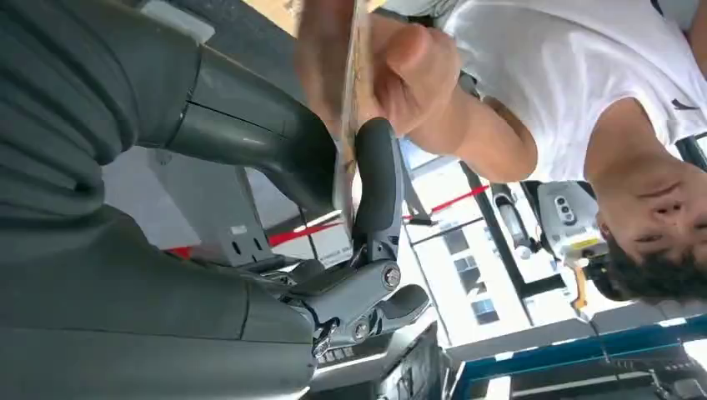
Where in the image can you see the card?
[348, 126]

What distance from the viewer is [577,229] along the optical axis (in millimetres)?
1640

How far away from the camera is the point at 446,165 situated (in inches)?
242.36

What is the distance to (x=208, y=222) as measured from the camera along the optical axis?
45.14 inches

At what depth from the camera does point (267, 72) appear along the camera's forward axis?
191.8 centimetres

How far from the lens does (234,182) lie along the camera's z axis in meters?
1.309

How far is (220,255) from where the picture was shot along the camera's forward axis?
1.128m

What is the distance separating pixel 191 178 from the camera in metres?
1.179
